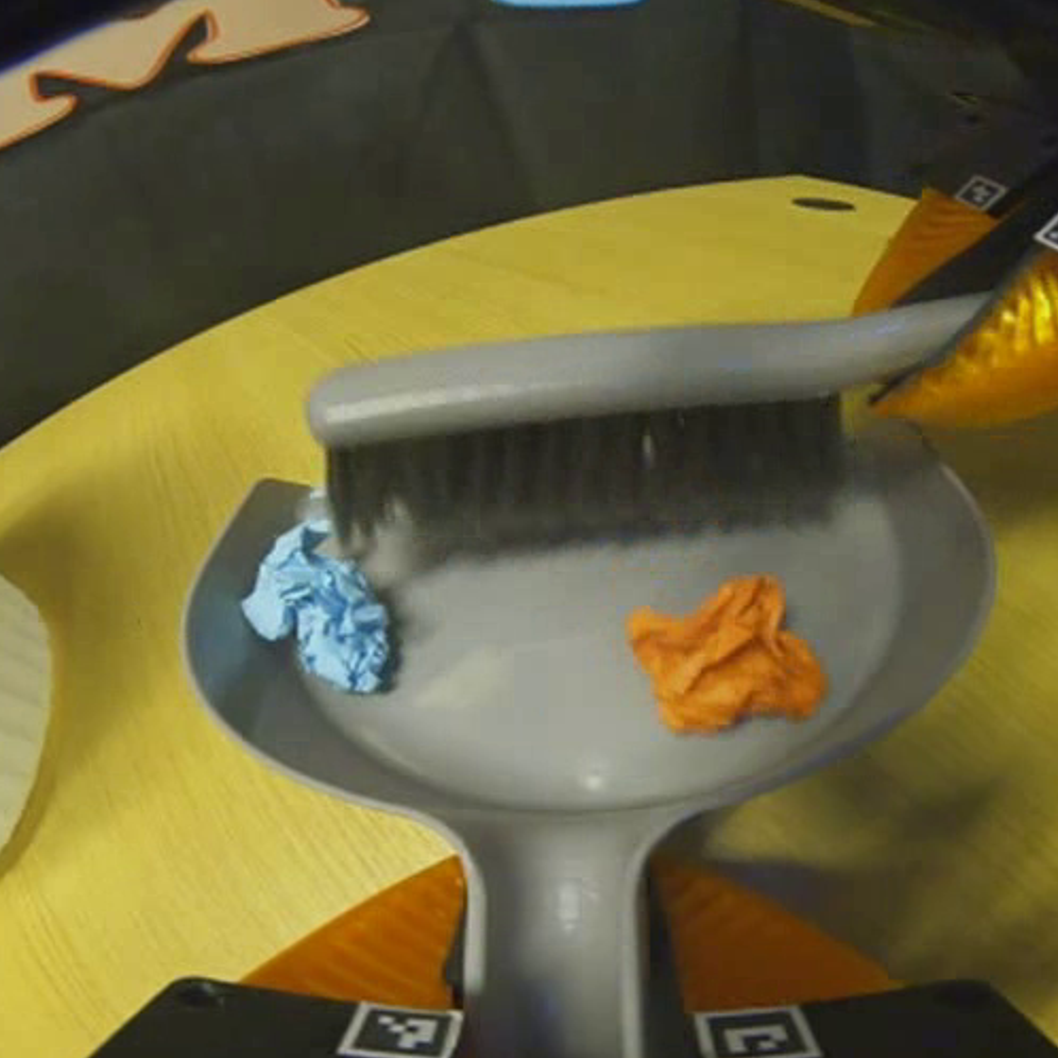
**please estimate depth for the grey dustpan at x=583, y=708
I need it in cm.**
17.4 centimetres.

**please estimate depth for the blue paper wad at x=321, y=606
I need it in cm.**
18.1 centimetres.

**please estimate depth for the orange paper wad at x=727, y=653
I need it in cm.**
16.6 centimetres.

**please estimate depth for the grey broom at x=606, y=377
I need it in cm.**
13.0 centimetres.

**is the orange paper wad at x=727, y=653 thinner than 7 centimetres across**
Yes.

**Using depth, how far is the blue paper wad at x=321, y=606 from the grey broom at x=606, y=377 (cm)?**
10.8 centimetres.

